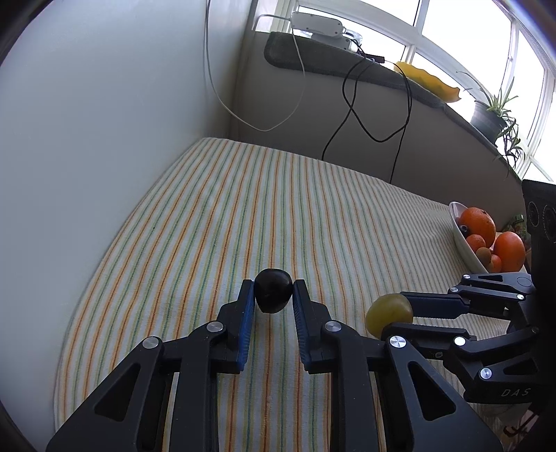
Q: Give me the range from the camera to pixel [312, 93].
A: Approx. 37 cm.
Q: How distant is pixel [333, 234] from pixel [300, 231]?
A: Approx. 3 cm.
Q: Let me know the depth of pixel [333, 234].
A: Approx. 19 cm.
Q: what depth is pixel [116, 255] at
A: Approx. 13 cm.
